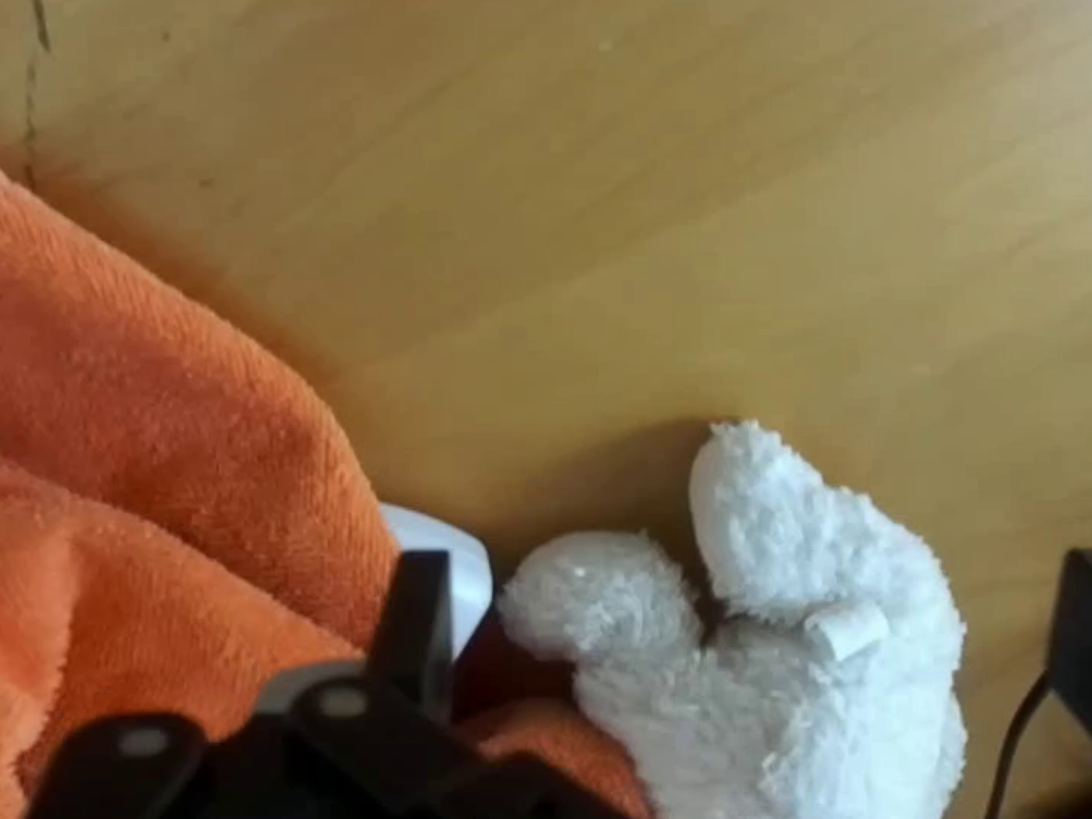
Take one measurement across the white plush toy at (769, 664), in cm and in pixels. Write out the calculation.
True size ≈ 8.6 cm
Opposite edges: (637, 770), (923, 542)
Apparent size = √((923 − 637)² + (770 − 542)²) = 366 px
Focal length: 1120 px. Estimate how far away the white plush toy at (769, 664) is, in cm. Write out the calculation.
Distance = focal length × true size / apparent size = 1120 × 8.6 / 366 = 26.3 cm
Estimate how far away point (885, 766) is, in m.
0.255
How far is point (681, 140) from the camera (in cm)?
23.5
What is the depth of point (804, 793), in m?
0.246
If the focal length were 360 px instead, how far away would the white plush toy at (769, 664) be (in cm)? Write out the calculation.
Distance = focal length × true size / apparent size = 360 × 8.6 / 366 = 8.5 cm
